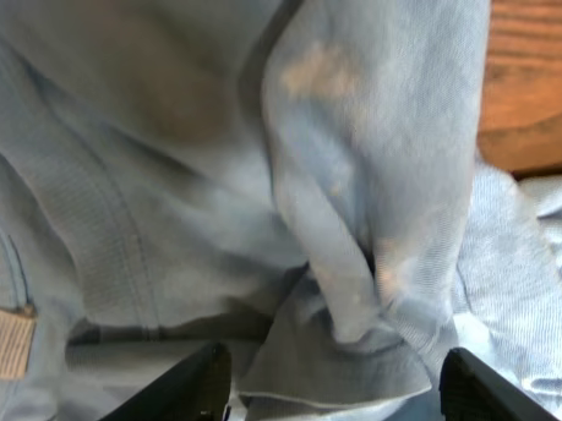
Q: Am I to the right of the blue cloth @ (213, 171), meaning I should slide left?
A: yes
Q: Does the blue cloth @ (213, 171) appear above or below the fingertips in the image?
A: above
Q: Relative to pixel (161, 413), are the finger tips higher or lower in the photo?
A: higher
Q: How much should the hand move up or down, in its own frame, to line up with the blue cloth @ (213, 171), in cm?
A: 3.3 up
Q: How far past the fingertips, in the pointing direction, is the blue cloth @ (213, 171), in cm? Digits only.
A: 4.3
